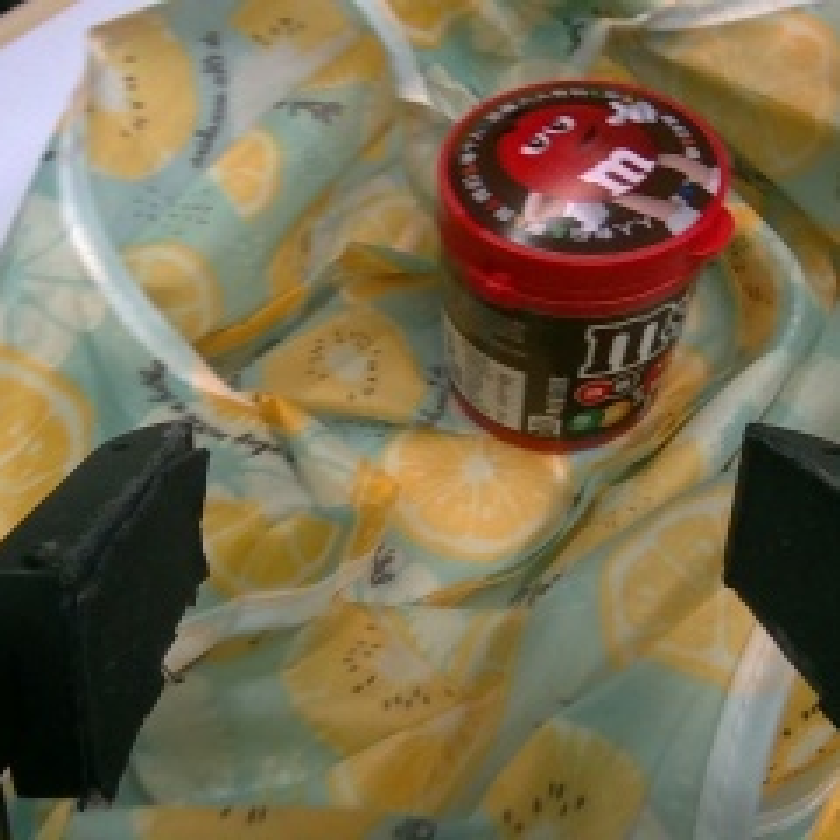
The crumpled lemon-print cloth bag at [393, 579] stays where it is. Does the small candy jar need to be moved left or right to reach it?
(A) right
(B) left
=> B
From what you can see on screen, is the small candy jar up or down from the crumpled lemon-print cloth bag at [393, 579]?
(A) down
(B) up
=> B
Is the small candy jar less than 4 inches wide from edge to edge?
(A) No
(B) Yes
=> B
